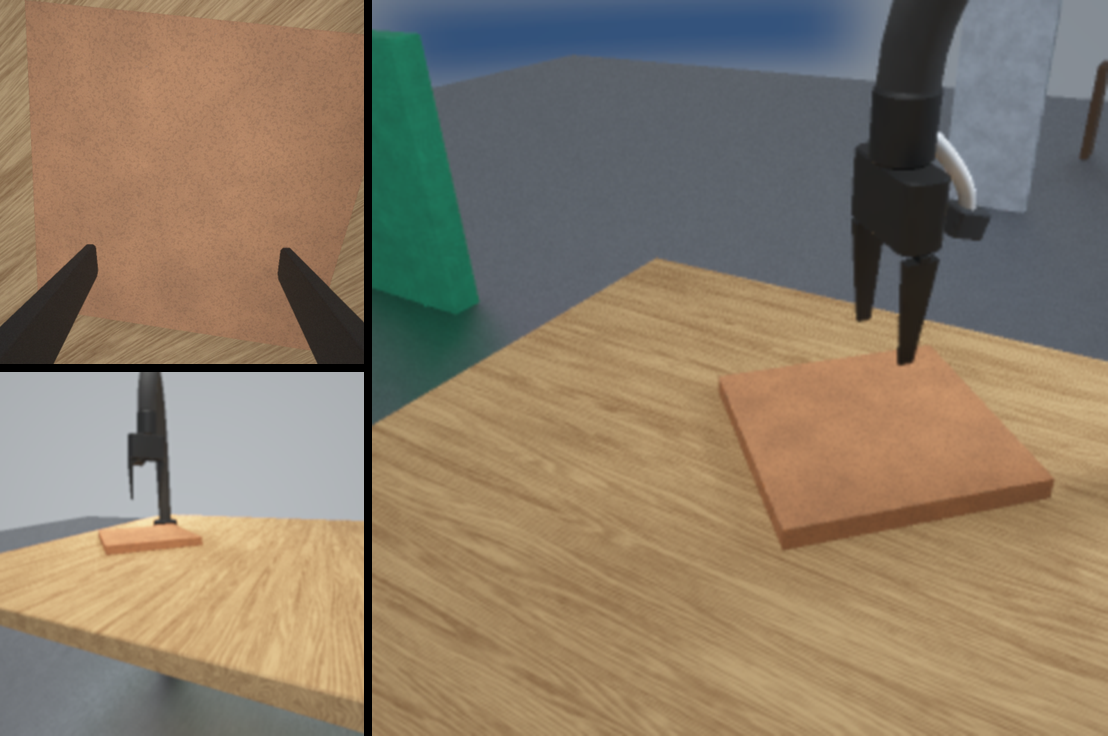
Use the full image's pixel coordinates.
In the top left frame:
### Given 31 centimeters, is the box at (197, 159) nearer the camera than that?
yes

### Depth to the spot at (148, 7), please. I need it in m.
0.182 meters

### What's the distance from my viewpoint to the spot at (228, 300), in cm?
21.0 centimeters

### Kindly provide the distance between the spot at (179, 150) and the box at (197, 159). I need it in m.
0.015 meters

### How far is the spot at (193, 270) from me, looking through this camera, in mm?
206 millimeters

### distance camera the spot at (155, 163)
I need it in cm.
18.7 centimeters

